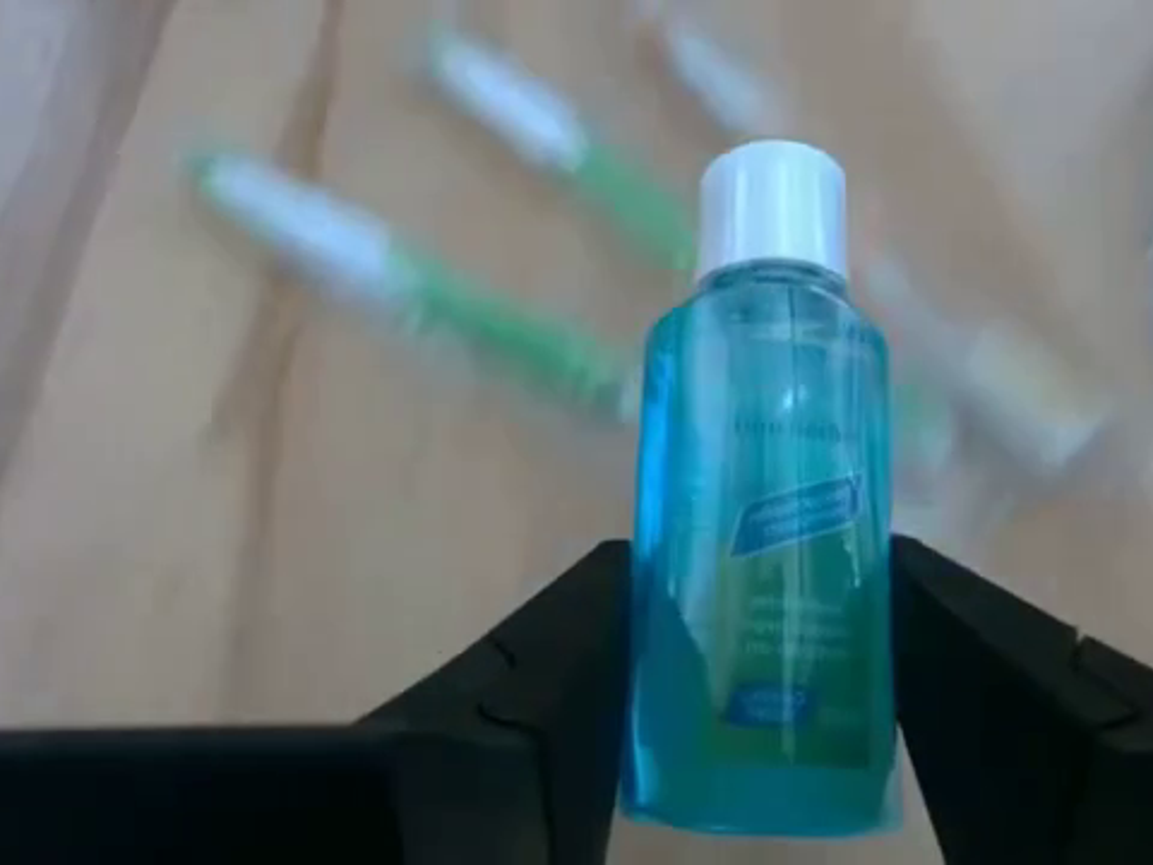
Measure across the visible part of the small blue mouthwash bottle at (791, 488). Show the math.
Actual size ≈ 3.3 cm
Endpoints: (637, 488), (892, 488)
Apparent size = 892 - 637 = 255 px
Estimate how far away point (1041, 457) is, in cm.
16.6
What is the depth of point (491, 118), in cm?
21.3
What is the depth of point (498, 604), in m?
0.145
